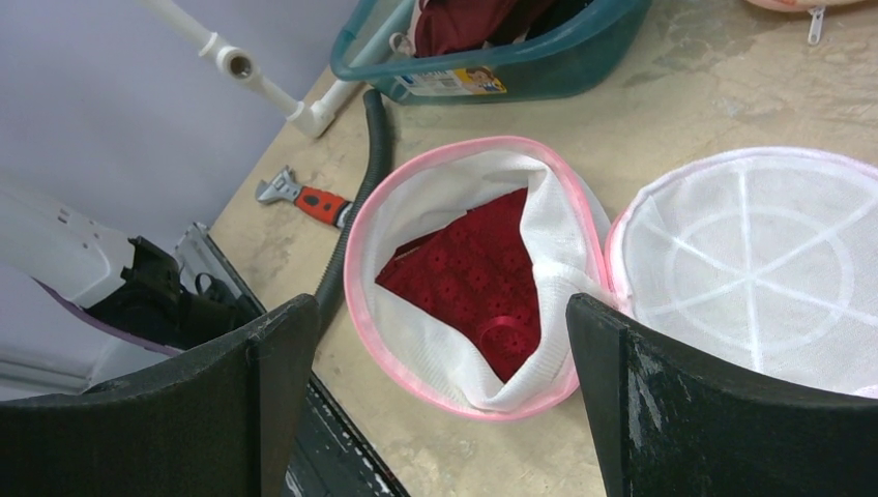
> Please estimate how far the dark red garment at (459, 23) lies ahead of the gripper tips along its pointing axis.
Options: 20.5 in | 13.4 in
13.4 in
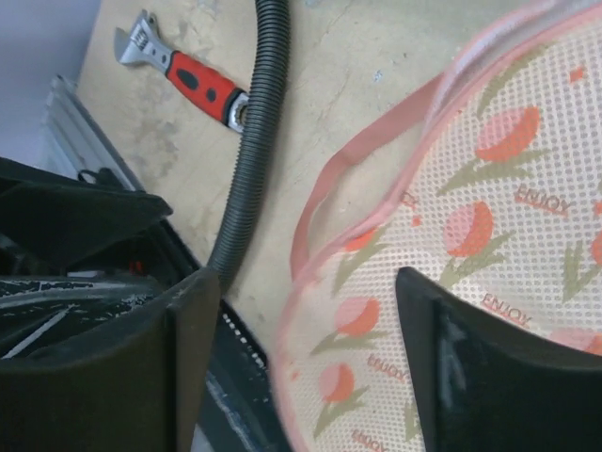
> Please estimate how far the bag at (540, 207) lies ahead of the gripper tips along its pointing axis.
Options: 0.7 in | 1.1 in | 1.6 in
1.6 in
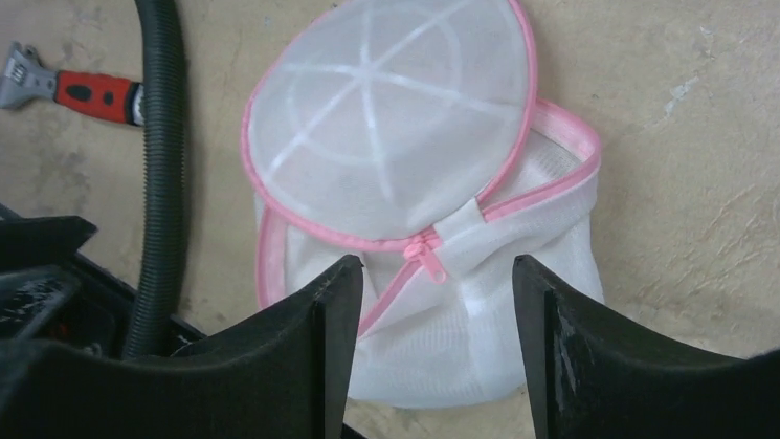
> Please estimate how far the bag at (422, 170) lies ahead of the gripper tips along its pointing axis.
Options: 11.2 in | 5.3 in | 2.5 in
2.5 in
